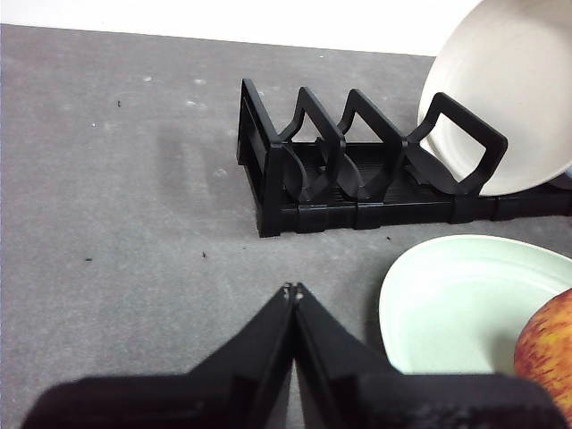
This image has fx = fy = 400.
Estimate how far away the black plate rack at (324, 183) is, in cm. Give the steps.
True size ≈ 22.9 cm
Opposite edges: (238, 159), (506, 140)
Size in pixels = √((506 − 238)² + (159 − 140)²) = 269 px
Distance = focal length × true size / size in pixels = 400 × 22.9 / 269 = 34.1 cm
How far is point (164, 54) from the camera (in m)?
0.591
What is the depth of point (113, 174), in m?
0.341
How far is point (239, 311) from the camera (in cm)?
25.0
